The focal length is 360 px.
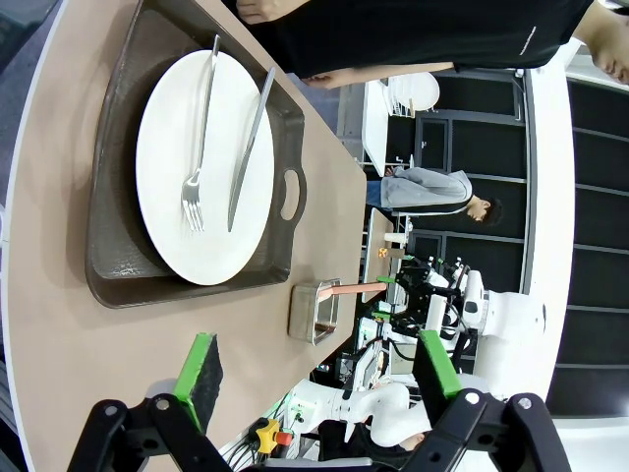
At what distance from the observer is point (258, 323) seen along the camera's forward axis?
0.555 m

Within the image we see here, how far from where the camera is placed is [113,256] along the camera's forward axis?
0.899ft

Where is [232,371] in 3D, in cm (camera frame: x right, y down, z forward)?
(-11.6, 18.7, 48.2)

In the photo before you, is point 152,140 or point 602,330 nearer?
point 152,140

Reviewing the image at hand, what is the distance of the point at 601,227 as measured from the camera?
10.864ft

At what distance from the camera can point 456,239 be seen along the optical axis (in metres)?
4.187

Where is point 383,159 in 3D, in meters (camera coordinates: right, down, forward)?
(0.355, -0.412, 1.750)

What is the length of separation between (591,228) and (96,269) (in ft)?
15.395

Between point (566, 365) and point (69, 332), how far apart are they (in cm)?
477.0

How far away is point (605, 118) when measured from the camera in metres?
3.275

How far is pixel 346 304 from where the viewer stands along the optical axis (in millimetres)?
1129

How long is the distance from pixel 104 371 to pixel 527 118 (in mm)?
4920

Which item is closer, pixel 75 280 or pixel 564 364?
pixel 75 280

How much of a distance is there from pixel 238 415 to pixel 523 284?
13.819ft

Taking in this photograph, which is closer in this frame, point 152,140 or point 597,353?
point 152,140

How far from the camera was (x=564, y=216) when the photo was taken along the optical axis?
136.19 inches

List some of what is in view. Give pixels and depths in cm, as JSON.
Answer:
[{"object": "plate", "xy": [167, 167], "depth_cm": 30.7}]

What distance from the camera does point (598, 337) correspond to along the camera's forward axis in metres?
3.253
